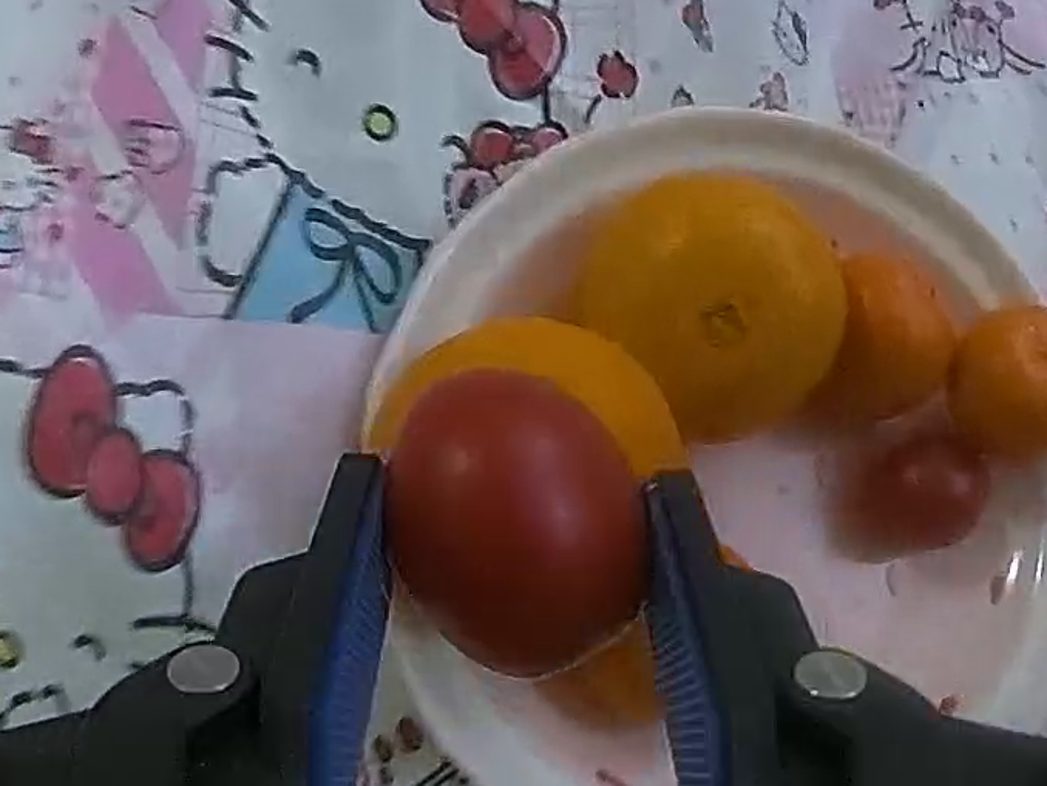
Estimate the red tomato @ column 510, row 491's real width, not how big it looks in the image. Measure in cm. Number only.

4

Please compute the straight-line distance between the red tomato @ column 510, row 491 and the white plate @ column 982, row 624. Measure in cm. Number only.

19

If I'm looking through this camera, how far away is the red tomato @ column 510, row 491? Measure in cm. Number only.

10

